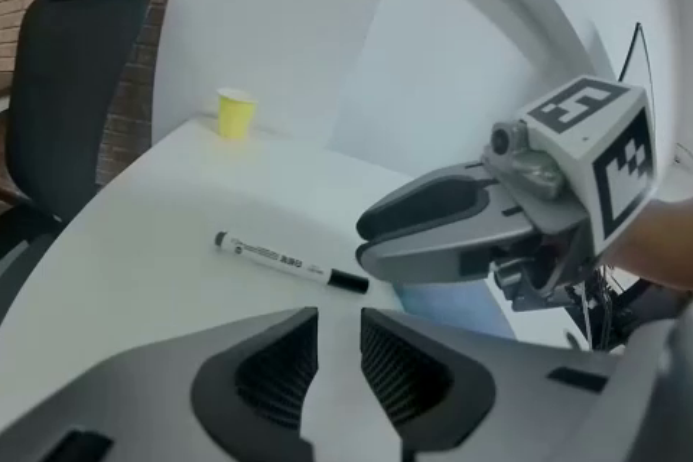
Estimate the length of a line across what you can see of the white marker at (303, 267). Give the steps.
Physical span: about 14.7 cm
Edge pixels: (216, 239), (367, 289)
Span in pixels = sqrt((367 - 216)^2 + (289 - 239)^2) = 159 px
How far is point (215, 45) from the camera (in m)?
0.327
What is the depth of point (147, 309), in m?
0.116
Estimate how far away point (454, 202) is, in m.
0.159
